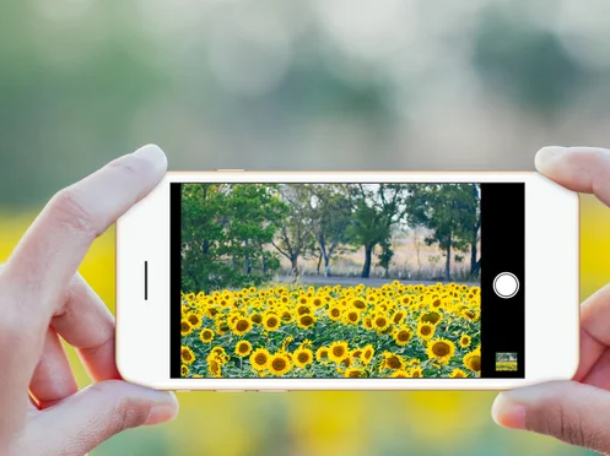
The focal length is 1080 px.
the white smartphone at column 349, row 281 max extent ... 13.8 cm.
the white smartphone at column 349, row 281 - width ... 6.4 cm.
